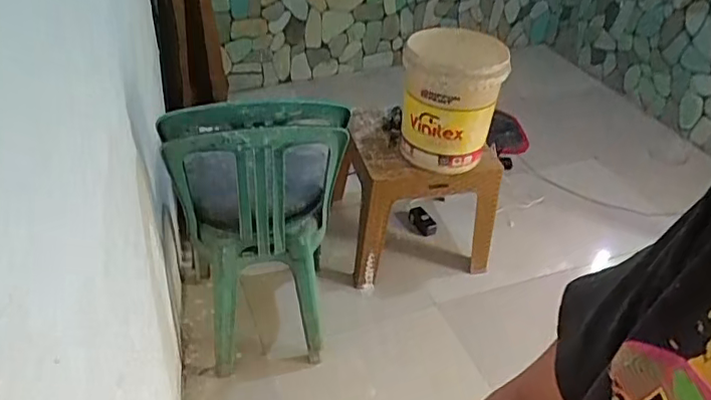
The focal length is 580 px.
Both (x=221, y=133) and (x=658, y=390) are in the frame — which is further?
(x=221, y=133)

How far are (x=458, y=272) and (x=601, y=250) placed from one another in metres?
0.93

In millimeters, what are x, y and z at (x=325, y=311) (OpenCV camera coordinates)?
(-91, 342, 1789)

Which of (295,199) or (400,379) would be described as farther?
(400,379)

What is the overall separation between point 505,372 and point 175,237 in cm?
119.1

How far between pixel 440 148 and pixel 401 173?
0.471ft

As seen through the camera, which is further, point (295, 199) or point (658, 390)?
point (295, 199)

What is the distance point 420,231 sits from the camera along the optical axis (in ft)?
7.55

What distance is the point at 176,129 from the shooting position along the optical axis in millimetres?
1165

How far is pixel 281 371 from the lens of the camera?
5.716 ft

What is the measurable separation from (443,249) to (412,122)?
0.64 m

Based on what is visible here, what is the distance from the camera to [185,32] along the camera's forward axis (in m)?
1.36

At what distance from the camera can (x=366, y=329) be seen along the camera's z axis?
1846 mm

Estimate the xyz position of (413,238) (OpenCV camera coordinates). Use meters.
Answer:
(0.223, 0.149, 2.242)

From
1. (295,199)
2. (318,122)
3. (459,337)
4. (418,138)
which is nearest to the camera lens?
(318,122)

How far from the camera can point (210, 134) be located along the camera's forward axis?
115.8cm

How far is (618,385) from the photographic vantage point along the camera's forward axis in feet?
0.97

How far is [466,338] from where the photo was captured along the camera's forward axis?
197.2cm

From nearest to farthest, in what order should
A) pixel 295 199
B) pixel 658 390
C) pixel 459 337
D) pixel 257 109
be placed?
1. pixel 658 390
2. pixel 257 109
3. pixel 295 199
4. pixel 459 337

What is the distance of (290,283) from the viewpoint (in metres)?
2.03

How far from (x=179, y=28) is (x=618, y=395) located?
125.6cm

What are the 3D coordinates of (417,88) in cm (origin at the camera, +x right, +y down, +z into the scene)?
(18.9, -33.9, 177.4)

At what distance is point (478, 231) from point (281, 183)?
92.2cm
